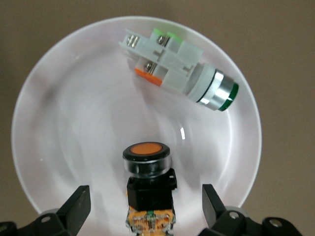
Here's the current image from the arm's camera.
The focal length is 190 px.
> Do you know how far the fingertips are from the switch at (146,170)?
4.4 centimeters
